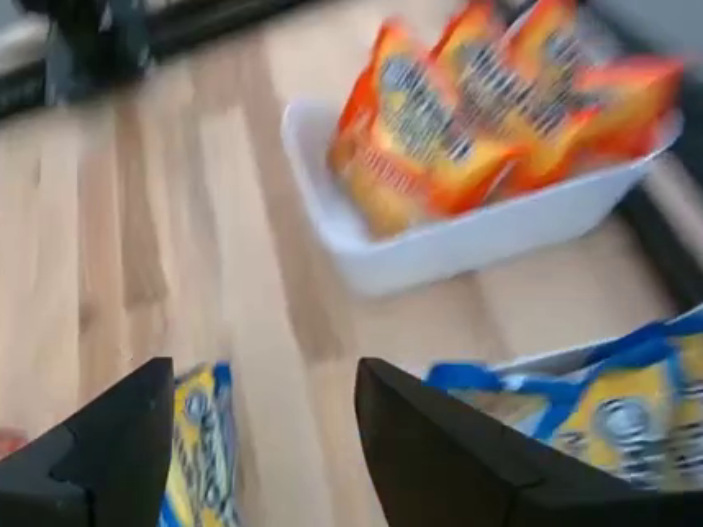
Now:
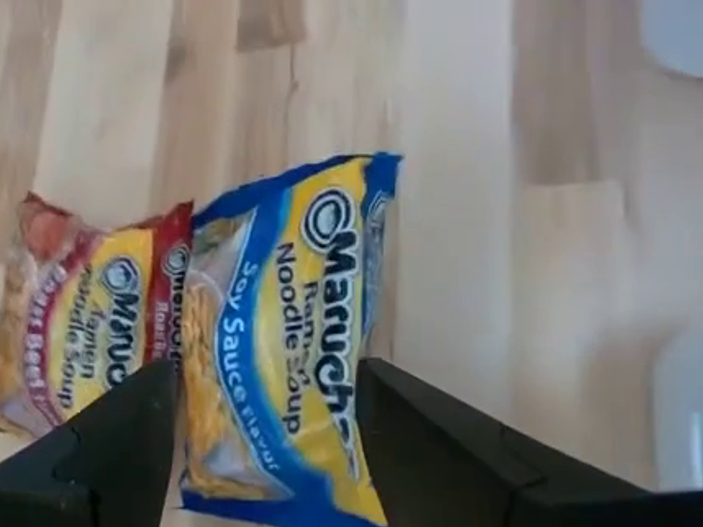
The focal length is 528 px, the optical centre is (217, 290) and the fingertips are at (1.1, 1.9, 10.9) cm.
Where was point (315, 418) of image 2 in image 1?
out of view
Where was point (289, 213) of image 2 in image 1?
[173, 406]
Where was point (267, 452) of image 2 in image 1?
out of view
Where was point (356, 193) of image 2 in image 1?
[210, 388]
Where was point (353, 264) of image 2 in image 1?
[214, 427]
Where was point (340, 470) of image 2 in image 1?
out of view
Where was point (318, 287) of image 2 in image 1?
[198, 445]
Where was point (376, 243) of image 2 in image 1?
[227, 414]
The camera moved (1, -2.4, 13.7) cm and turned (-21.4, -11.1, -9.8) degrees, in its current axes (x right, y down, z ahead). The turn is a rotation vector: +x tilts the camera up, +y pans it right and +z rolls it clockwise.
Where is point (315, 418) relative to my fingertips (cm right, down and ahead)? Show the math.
Match in image 1: out of view, so can't triangulate
Depth by eye ≈ 17.7 cm
Right of the camera = (x - centre x) · depth / focal length = (315 - 217) · 17.7 / 528 = 3.3 cm
Down from the camera = (y - centre y) · depth / focal length = (418 - 290) · 17.7 / 528 = 4.3 cm
From the fingertips = (right, down, depth) - fingertips = (3.3, 4.3, 17.7) - (1.1, 1.9, 10.9) = (2.2, 2.4, 6.8) cm
If I closed now, would that point be between the fingertips? no
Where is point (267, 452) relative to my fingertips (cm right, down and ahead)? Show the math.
Match in image 1: out of view, so can't triangulate
Depth by eye ≈ 19.2 cm
Right of the camera = (x - centre x) · depth / focal length = (267 - 217) · 19.2 / 528 = 1.8 cm
Down from the camera = (y - centre y) · depth / focal length = (452 - 290) · 19.2 / 528 = 5.9 cm
From the fingertips = (right, down, depth) - fingertips = (1.8, 5.9, 19.2) - (1.1, 1.9, 10.9) = (0.7, 4.0, 8.3) cm
If I closed now, would that point be between the fingertips? no
